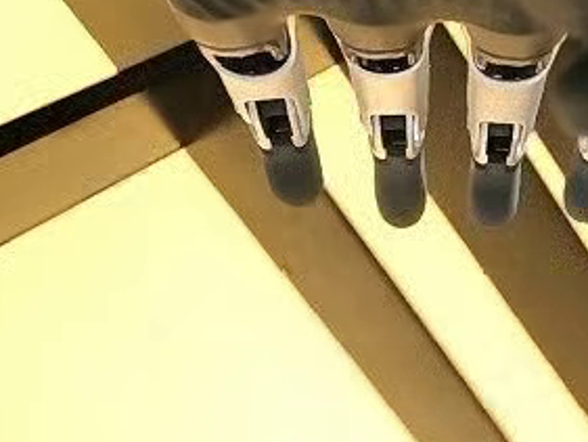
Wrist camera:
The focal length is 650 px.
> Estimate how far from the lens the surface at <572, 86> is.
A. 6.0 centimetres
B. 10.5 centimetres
A. 6.0 centimetres
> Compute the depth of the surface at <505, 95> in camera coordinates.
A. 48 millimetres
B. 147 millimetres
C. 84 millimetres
B. 147 millimetres
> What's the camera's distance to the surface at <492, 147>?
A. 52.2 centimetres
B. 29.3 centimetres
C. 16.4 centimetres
C. 16.4 centimetres
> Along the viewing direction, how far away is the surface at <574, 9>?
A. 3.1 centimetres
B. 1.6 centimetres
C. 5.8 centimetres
C. 5.8 centimetres
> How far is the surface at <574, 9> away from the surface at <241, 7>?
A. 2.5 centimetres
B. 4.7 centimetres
B. 4.7 centimetres
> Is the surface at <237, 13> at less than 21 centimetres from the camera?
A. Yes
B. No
A. Yes
